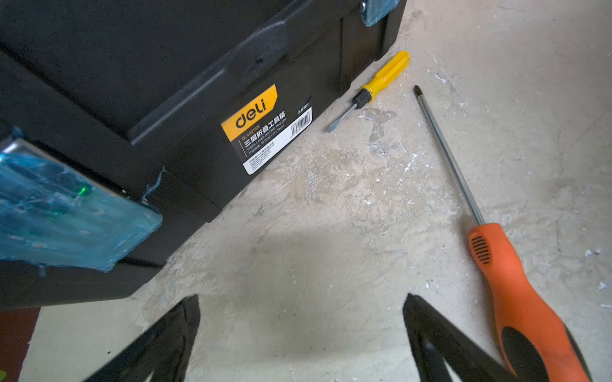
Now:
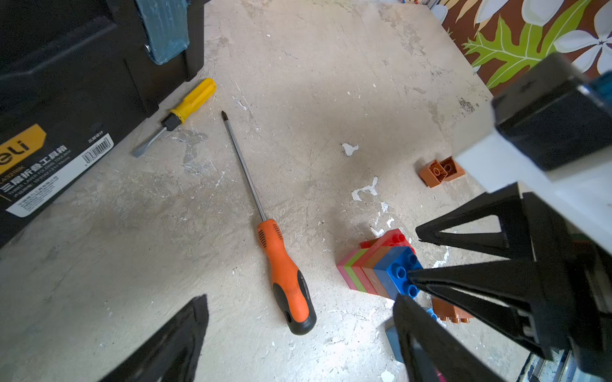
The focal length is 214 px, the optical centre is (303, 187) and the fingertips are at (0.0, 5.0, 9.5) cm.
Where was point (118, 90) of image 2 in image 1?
[328, 58]
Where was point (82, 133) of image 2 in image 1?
[296, 102]
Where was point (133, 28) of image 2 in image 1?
out of view
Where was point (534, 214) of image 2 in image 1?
out of view
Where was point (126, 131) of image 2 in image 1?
[322, 108]
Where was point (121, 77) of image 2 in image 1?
[334, 42]
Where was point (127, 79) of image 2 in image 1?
[337, 46]
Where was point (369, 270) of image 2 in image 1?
out of view
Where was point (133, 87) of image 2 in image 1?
[339, 57]
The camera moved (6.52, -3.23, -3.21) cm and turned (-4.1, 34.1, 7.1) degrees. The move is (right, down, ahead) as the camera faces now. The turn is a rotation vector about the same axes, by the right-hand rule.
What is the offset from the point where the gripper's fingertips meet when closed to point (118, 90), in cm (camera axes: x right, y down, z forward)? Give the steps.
Same point in image 1: (328, 58)
Lens distortion: small
Corrected for the turn = (328, 58) rotated by (4.1, -34.1, -7.1) degrees = (167, 21)
Parallax in y = 21 - 90 = -69 px
Pixels from centre = 21 - 187 = -166 px
Depth = (focal length × move down - pixels from centre × move ahead) / parallax = (214 × (-3.23) - (-166) × (-3.21)) / (-69) = (-691.22 - 532.86) / (-69) = -1224.08 / (-69) = 17.7 cm
Right of the camera ≈ -15.4 cm
Down from the camera ≈ -7.5 cm
From the fingertips = (right, down, depth) - fingertips = (-15.4, -7.5, 17.7) - (0.0, 5.0, 9.5) = (-15.4, -12.5, 8.2) cm
If I closed now, would that point be between the fingertips? no
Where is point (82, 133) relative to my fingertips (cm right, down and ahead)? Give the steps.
Same point in image 1: (296, 102)
Lens distortion: small
Corrected for the turn = (296, 102) rotated by (4.1, -34.1, -7.1) degrees = (128, 70)
Parallax in y = 70 - 133 = -63 px
Pixels from centre = 70 - 187 = -117 px
Depth = (focal length × move down - pixels from centre × move ahead) / parallax = (214 × (-3.23) - (-117) × (-3.21)) / (-63) = (-691.22 - 375.57) / (-63) = -1066.79 / (-63) = 16.9 cm
Right of the camera ≈ -17.5 cm
Down from the camera ≈ -4.0 cm
From the fingertips = (right, down, depth) - fingertips = (-17.5, -4.0, 16.9) - (0.0, 5.0, 9.5) = (-17.5, -9.0, 7.4) cm
If I closed now, would that point be between the fingertips? no
